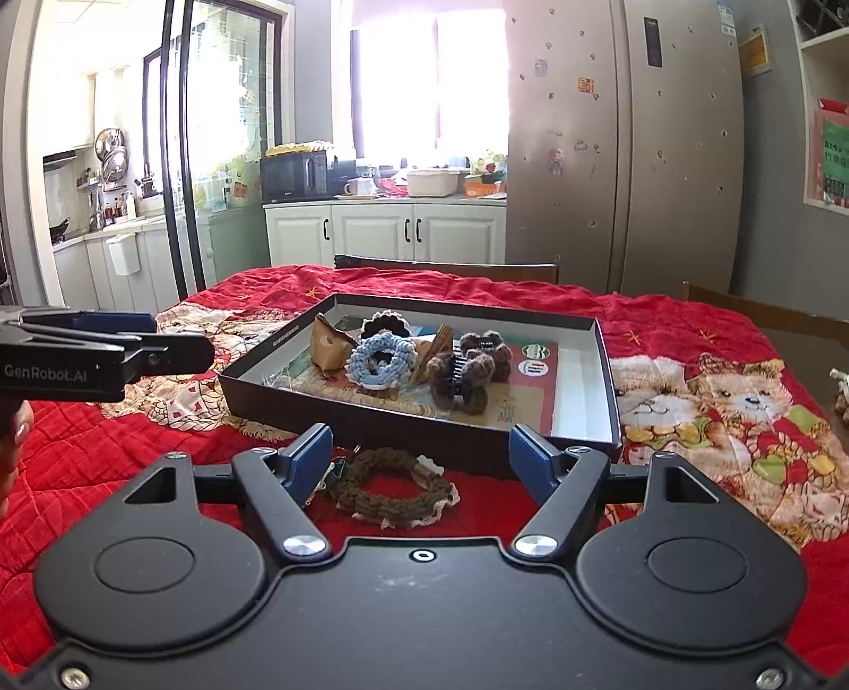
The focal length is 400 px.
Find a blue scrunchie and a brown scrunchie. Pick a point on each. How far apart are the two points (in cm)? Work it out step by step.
Blue scrunchie: at (402, 351), depth ≈ 34.4 cm
Brown scrunchie: at (346, 490), depth ≈ 22.9 cm
Difference in the image plane ≈ 8.8 cm
Depth difference = 34.4 - 22.9 = 11.5 cm
Distance = √(difference in the image plane² + depth difference²) = √(8.8² + 11.5²) = 14.5 cm
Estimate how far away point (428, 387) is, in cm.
35.5
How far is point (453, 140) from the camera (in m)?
2.04
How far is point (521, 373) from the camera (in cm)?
36.7
